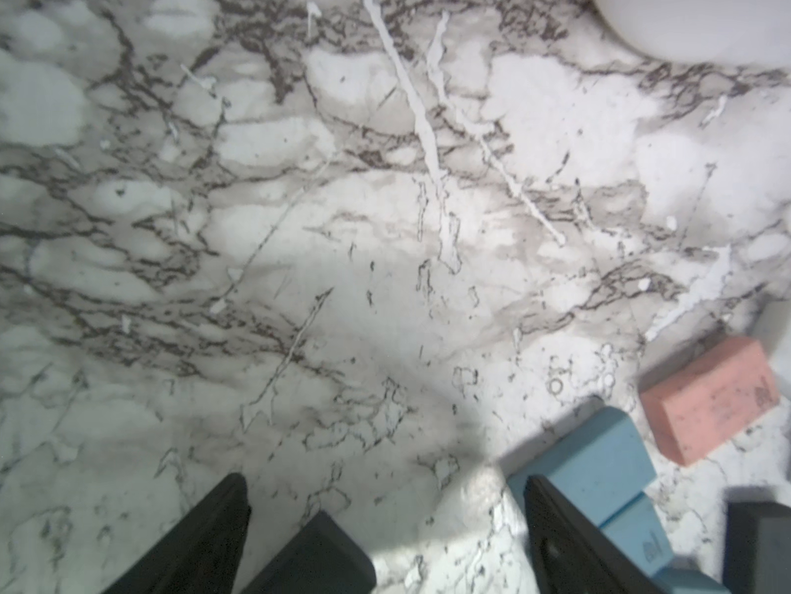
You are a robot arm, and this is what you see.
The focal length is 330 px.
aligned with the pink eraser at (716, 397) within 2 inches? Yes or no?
No
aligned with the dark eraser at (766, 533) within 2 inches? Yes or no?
No
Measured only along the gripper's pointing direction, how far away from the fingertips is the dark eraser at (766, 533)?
0.7 centimetres ahead.
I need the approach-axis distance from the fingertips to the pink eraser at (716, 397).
I'd say 2.0 centimetres.
